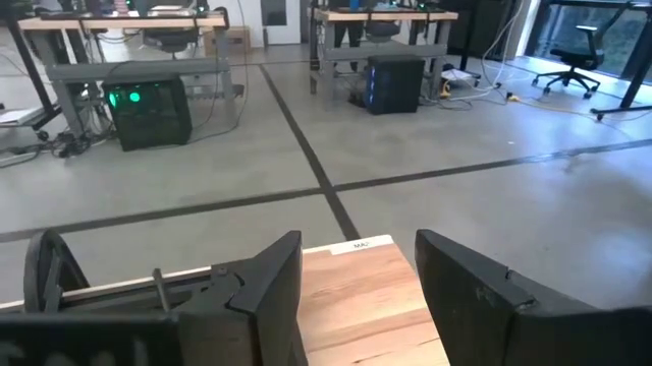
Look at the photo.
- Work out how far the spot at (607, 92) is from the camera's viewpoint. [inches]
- Close to 154.1 in.
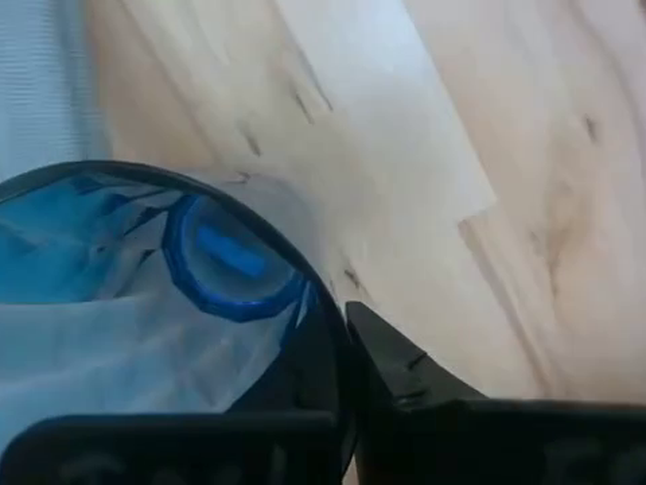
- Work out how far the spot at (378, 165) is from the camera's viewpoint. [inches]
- Close to 7.7 in.
